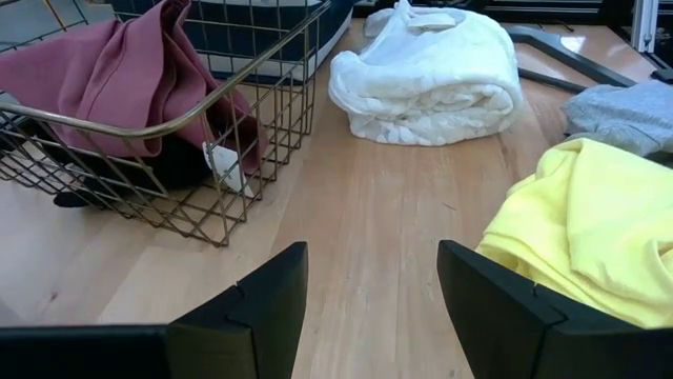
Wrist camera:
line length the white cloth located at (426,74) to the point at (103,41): 264 millimetres
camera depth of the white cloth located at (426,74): 291 millimetres
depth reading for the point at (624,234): 183 millimetres
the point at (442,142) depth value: 330 millimetres
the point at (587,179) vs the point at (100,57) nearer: The point at (587,179)
